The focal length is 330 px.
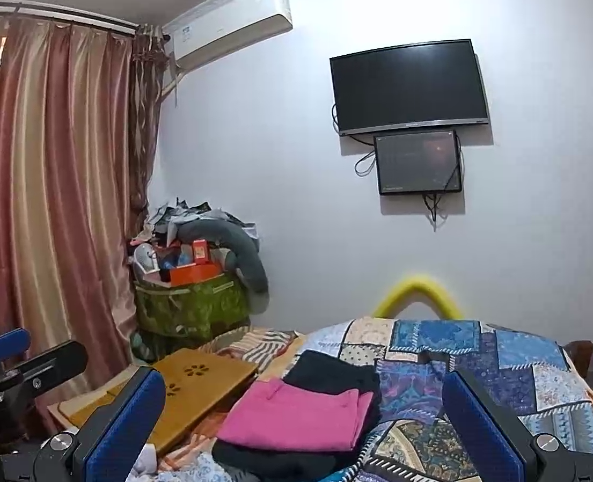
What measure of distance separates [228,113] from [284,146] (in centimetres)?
47.4

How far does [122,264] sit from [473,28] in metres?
2.376

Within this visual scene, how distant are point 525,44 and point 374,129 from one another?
3.130ft

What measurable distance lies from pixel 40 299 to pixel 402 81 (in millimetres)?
2071

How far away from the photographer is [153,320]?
181.0cm

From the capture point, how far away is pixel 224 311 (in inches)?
70.65

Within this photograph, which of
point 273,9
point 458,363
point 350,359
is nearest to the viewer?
point 458,363

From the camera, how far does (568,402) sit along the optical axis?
0.425 m

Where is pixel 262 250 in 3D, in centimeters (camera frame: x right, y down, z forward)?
(-20.1, 5.8, 197.0)

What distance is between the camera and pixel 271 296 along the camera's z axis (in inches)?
78.09

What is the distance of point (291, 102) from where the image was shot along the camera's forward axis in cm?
176.1

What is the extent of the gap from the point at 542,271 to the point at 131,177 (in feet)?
8.106

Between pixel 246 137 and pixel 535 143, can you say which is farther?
pixel 246 137

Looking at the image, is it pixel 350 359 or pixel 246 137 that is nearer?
pixel 350 359

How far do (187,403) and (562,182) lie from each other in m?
1.746

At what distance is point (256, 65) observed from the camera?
1.829 meters

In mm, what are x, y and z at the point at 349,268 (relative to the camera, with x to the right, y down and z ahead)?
(279, 141, 1735)

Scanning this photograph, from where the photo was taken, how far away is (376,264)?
166.7cm

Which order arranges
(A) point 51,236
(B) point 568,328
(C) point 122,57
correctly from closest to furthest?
1. (B) point 568,328
2. (A) point 51,236
3. (C) point 122,57

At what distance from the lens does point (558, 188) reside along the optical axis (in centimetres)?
119.2

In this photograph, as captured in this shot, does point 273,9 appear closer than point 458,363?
No

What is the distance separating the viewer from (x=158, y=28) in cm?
201.3

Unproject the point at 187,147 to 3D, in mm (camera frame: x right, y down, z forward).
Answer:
(-748, -658, 2148)
